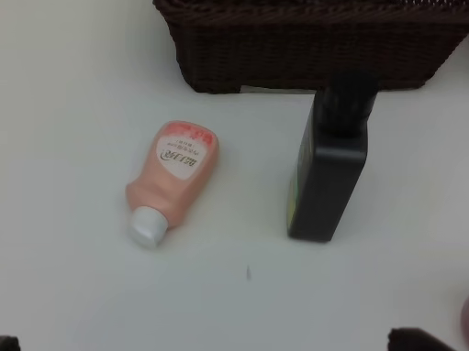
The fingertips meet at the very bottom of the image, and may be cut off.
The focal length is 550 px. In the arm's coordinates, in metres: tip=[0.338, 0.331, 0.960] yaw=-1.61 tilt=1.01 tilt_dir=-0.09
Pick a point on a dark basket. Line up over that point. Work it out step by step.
Dark basket: at (258, 38)
Spot straight below the gripper: below the picture
Gap right in the picture ≈ 0.072 m
Gap up in the picture ≈ 0.339 m
Picture right, in the arm's axes = (cos(yaw), sin(yaw)) = (cos(-1.61), sin(-1.61)) = (-0.039, -0.999)
Picture up, in the arm's axes = (-sin(yaw), cos(yaw)) = (0.999, -0.039)
Move = gap right · picture right + gap up · picture up = 0.072 · (-0.039, -0.999) + 0.339 · (0.999, -0.039) = (0.336, -0.085) m
Goal = tip + move = (0.338, 0.331) + (0.336, -0.085) = (0.674, 0.246) m
Length of the move = √(0.336² + (-0.085)²) = 0.347 m
Lined up before the move (within 0.02 m)? 0.347 ≥ 0.02, so no
